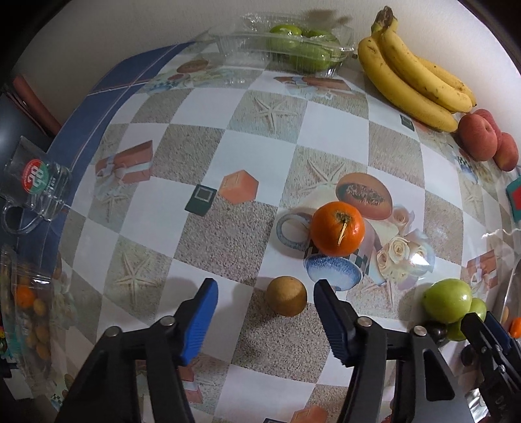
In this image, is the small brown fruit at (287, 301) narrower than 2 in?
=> Yes
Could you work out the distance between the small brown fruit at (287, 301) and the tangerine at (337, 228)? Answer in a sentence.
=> The 3D distance between the small brown fruit at (287, 301) and the tangerine at (337, 228) comes to 2.1 in.
